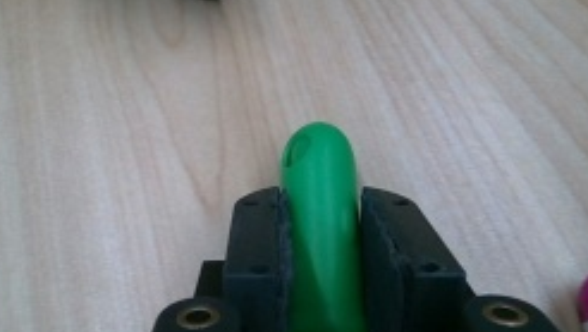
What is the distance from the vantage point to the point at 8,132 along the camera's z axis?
0.409 feet

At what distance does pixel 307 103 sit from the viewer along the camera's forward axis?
0.429 ft

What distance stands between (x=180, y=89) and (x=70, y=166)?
1.28 inches

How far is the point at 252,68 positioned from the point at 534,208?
0.076 meters

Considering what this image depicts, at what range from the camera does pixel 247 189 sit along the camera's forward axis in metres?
0.120

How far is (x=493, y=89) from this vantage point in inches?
5.27

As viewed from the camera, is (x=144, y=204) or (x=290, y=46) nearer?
(x=144, y=204)

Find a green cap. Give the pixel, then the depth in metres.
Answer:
(319, 166), 0.092 metres

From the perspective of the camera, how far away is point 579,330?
0.352 feet

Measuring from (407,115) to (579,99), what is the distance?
0.044 meters

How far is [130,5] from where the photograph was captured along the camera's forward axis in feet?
0.472

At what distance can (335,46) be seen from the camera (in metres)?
0.139

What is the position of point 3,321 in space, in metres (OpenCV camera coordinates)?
(-0.061, 0.032, 0.104)

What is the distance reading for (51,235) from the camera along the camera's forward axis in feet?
0.372

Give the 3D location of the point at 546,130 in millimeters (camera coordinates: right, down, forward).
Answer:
(61, -9, 129)

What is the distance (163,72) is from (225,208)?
4.1cm

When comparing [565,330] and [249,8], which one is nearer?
[565,330]
